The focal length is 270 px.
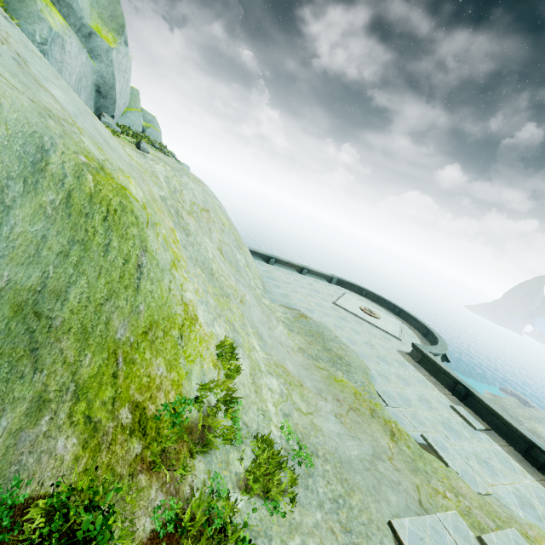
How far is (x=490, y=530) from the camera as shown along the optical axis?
272 inches

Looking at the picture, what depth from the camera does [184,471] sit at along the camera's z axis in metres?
4.46

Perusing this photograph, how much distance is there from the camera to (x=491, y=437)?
12.6m

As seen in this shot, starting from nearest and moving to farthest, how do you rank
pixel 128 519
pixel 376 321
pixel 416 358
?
pixel 128 519, pixel 416 358, pixel 376 321

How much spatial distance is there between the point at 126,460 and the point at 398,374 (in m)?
14.2

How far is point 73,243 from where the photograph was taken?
3822mm

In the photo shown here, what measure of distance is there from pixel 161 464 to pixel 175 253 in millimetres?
3724

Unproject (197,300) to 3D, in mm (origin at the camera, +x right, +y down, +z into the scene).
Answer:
(-1664, 618, 6086)

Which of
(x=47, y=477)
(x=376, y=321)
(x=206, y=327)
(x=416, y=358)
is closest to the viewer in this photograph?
(x=47, y=477)

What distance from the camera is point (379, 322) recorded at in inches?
875

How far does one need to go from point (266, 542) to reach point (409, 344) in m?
18.9

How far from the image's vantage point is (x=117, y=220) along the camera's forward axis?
4.19m

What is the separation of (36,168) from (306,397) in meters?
8.40

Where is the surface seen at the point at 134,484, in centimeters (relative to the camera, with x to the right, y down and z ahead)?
(-191, 293, 376)

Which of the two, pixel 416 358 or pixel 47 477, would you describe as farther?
pixel 416 358

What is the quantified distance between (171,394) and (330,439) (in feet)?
16.5

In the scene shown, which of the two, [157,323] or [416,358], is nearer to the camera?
[157,323]

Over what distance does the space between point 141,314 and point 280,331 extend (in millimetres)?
8073

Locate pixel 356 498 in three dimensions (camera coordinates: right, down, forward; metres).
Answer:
(1.91, 5.14, 6.20)

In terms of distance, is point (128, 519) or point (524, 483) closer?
point (128, 519)

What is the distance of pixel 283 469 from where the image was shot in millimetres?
5594

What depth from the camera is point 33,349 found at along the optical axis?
11.6ft

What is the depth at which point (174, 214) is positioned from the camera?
7.72 m
